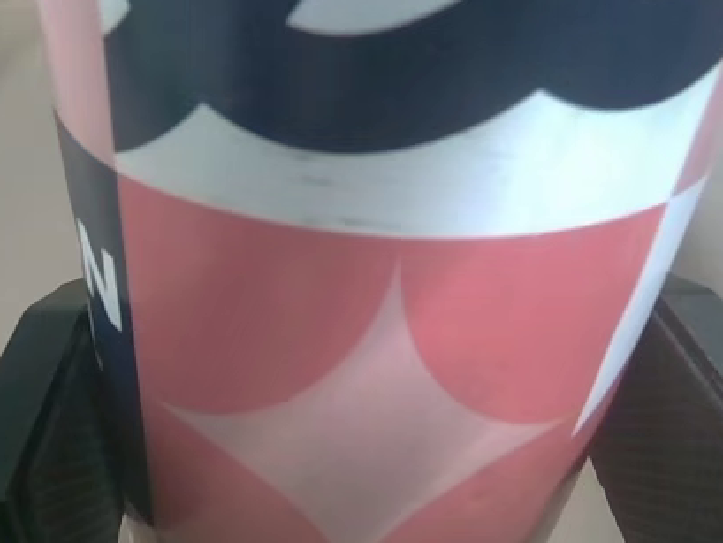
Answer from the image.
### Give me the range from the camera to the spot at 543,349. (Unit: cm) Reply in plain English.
The distance between the camera and the spot at 543,349 comes out to 5.7 centimetres.

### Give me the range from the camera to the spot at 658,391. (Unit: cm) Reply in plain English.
The distance between the camera and the spot at 658,391 comes out to 7.2 centimetres.

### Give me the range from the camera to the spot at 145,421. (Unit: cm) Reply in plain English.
The distance between the camera and the spot at 145,421 comes out to 6.1 centimetres.

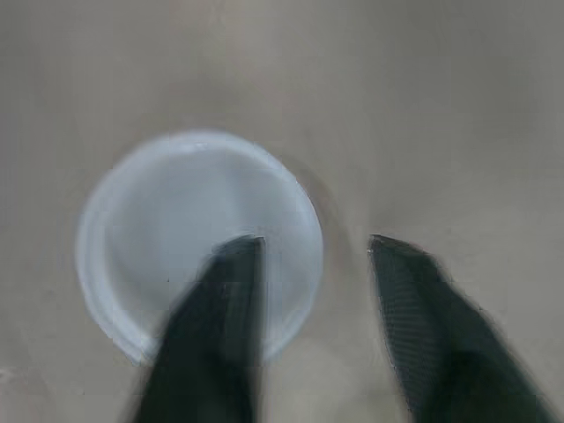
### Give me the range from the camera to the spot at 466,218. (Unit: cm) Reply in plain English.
The distance between the camera and the spot at 466,218 comes out to 10.2 centimetres.

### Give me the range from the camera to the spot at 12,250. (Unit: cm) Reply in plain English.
The distance between the camera and the spot at 12,250 comes out to 10.3 centimetres.

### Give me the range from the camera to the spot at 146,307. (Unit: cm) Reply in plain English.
The distance between the camera and the spot at 146,307 comes out to 9.9 centimetres.

